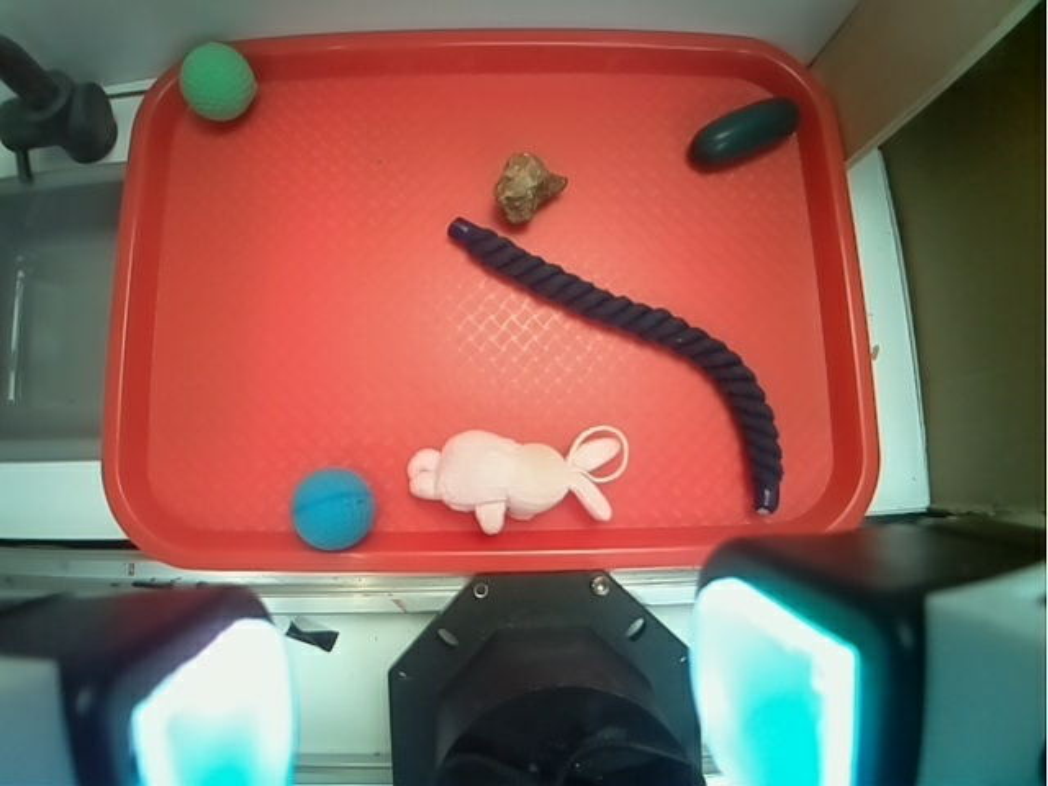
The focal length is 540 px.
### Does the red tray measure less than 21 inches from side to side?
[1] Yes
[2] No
[1] Yes

